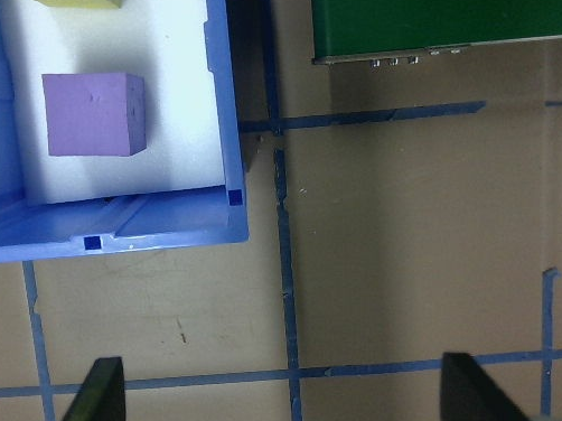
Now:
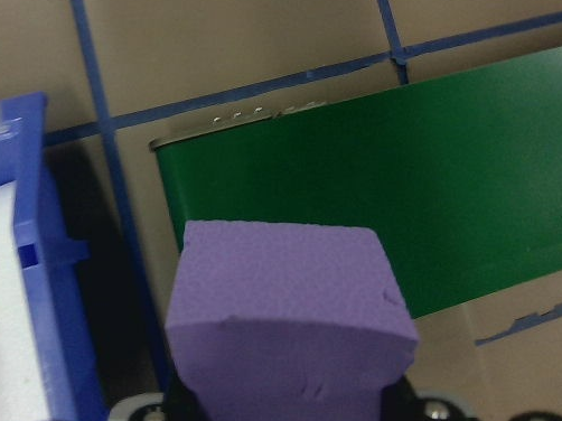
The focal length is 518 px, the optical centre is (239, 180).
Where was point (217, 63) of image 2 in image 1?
out of view
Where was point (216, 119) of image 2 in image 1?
out of view
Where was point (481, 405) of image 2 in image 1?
[533, 157]
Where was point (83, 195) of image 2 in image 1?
out of view
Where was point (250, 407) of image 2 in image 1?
out of view
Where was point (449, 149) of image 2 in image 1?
out of view
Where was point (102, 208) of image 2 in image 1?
out of view
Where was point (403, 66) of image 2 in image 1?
out of view
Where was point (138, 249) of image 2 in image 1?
out of view
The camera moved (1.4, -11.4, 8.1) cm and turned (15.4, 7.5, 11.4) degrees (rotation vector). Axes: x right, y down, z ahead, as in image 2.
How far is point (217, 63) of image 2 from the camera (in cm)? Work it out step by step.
Same point in image 1: out of view, so can't triangulate
Depth by eye ≈ 40.6 cm
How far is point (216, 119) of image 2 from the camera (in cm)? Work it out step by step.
Same point in image 1: out of view, so can't triangulate
Depth by eye ≈ 40.0 cm
